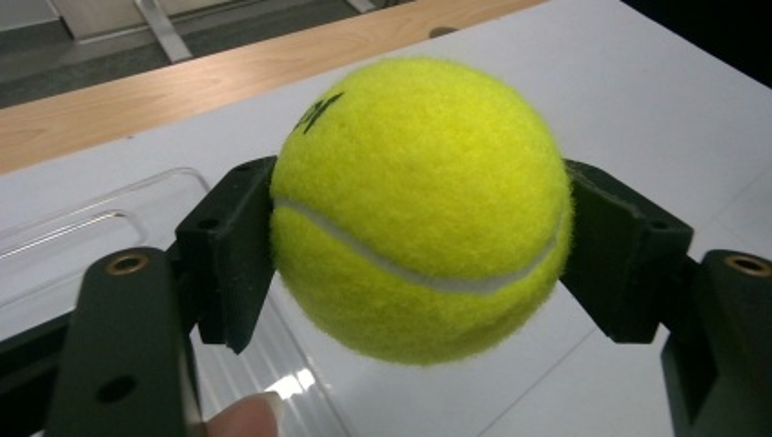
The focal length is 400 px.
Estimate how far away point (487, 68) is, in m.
0.400
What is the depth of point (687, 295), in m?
0.074
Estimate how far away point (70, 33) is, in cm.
137.8
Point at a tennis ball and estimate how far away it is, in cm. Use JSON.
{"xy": [421, 193], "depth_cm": 7.3}
